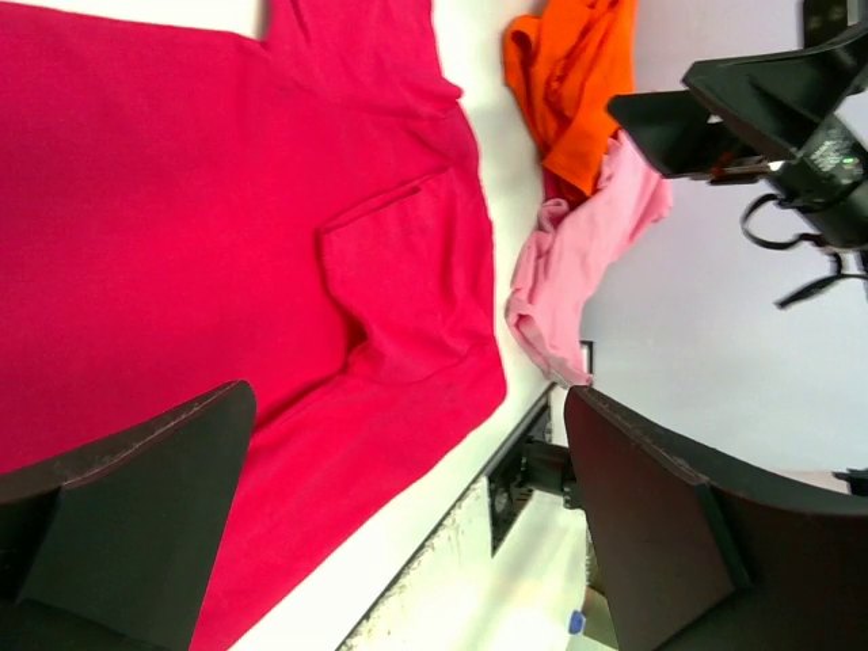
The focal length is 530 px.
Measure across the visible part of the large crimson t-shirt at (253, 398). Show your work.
True span ~ 32.5 cm
Edges: (253, 40), (253, 624)
Span in the image = 624 - 40 = 584 px
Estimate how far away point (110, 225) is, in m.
0.222
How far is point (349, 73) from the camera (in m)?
0.332
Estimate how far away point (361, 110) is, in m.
0.346
